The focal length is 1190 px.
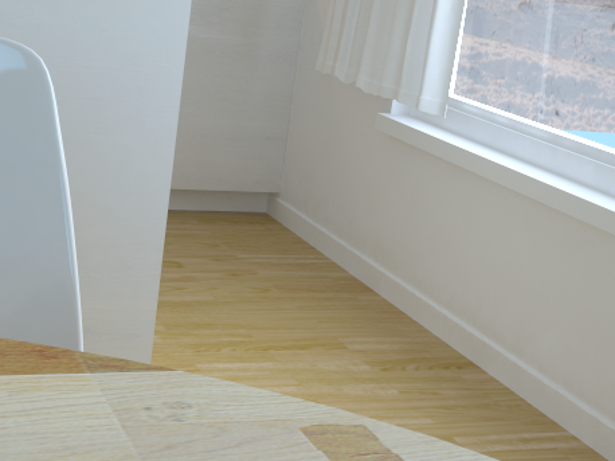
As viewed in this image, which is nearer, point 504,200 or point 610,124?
point 610,124

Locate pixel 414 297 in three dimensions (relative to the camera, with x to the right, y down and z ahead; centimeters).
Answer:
(31, 19, 348)

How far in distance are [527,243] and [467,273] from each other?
285 mm

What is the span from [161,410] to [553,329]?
2190 millimetres

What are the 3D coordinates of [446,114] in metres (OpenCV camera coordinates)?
(0.40, -0.34, 3.46)

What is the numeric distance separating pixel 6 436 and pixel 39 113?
0.64 meters

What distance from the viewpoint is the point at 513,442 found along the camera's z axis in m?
2.72

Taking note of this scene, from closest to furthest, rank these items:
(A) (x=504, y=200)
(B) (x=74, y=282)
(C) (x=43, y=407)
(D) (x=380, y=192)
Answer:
(C) (x=43, y=407)
(B) (x=74, y=282)
(A) (x=504, y=200)
(D) (x=380, y=192)

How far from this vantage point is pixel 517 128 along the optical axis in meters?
3.17

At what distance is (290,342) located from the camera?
124 inches

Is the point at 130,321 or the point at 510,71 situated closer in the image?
the point at 130,321

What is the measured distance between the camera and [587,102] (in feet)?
9.59

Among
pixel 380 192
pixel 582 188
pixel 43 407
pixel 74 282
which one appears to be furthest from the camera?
pixel 380 192

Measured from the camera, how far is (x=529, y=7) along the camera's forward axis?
10.3 feet

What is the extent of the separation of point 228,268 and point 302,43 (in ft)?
3.18

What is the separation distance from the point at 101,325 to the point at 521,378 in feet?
3.80

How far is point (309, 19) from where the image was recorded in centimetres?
420

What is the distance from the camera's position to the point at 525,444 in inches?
107

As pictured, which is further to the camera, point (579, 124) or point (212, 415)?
point (579, 124)

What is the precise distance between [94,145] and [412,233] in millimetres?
1482

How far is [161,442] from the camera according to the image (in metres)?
0.77

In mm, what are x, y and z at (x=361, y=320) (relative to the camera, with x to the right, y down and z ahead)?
(153, 252, 3409)

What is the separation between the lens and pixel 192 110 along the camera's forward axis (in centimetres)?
419
